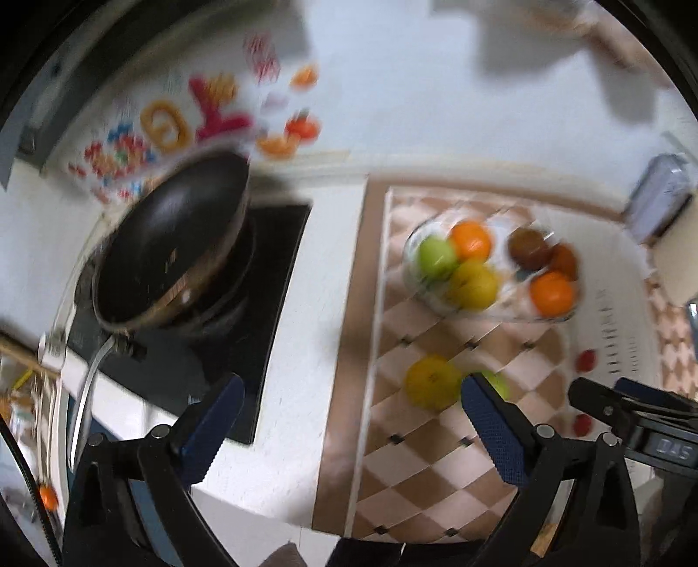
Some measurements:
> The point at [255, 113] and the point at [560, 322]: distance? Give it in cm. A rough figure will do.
Around 58 cm.
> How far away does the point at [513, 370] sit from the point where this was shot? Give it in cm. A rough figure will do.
Around 28 cm.
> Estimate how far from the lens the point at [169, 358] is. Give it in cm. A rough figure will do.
Around 36 cm.
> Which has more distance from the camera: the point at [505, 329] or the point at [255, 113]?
The point at [255, 113].
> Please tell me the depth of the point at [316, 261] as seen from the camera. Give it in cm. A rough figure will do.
Around 40 cm.
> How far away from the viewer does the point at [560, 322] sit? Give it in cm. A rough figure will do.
Around 30 cm.
